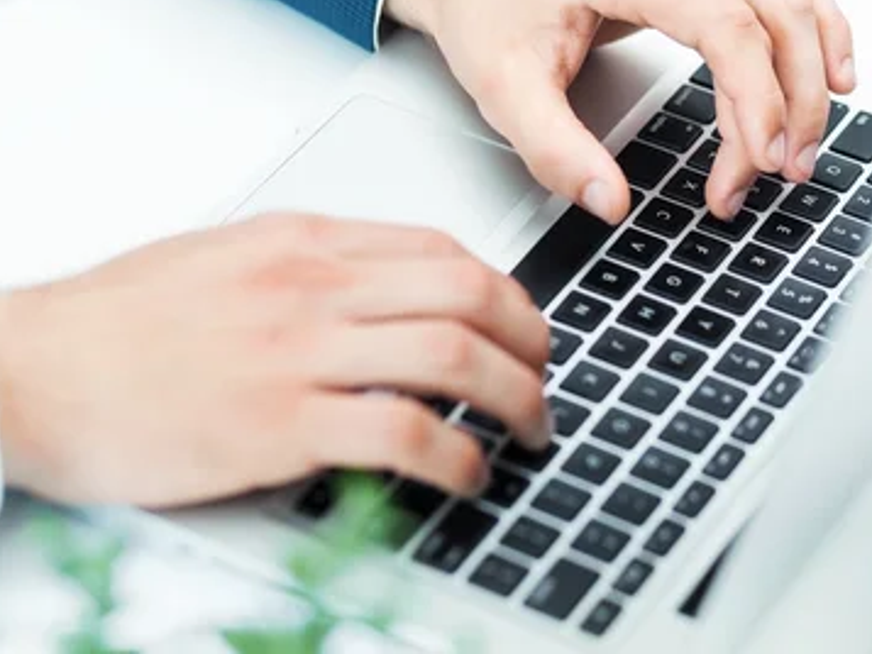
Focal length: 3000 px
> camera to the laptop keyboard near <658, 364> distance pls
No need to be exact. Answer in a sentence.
The image puts the laptop keyboard near <658, 364> at a depth of 41 in.
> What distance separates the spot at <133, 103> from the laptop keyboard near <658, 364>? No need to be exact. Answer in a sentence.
distance from the spot at <133, 103> to the laptop keyboard near <658, 364> is roughly 10 in
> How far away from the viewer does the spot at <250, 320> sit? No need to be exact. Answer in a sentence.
The camera sees the spot at <250, 320> at a depth of 39 in.
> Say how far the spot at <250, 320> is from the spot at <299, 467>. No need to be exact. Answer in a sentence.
The vector from the spot at <250, 320> to the spot at <299, 467> has a length of 2 in.
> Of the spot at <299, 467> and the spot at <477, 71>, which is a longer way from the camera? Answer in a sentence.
Of the spot at <299, 467> and the spot at <477, 71>, the one with the larger depth is the spot at <477, 71>.
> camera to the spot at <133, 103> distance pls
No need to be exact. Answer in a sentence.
Relative to the camera, the spot at <133, 103> sits at a depth of 46 in.
